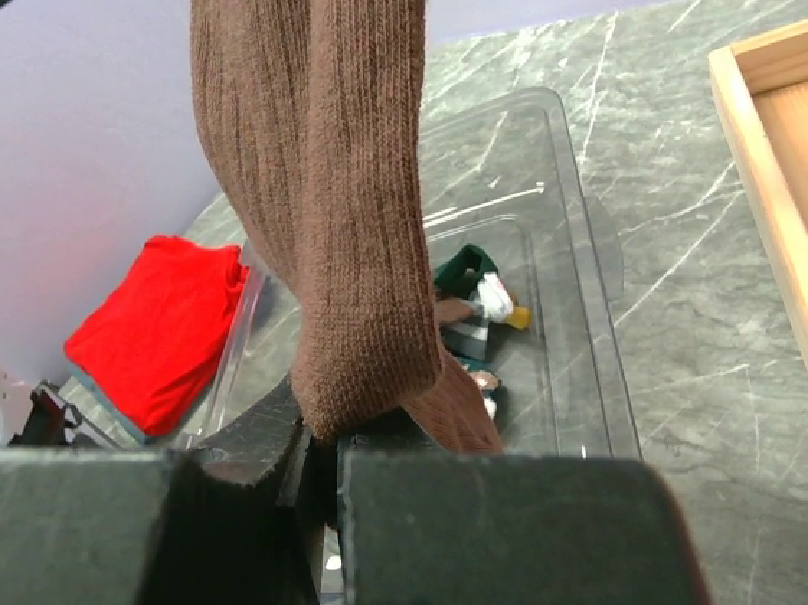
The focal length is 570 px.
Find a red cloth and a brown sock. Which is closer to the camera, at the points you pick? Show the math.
Red cloth: at (150, 347), depth ≈ 65.1 cm
Brown sock: at (323, 90), depth ≈ 8.9 cm
Comparison: 8.9 < 65.1
Answer: brown sock
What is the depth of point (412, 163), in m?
0.088
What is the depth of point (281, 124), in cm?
10.6
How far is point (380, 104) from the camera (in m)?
0.086
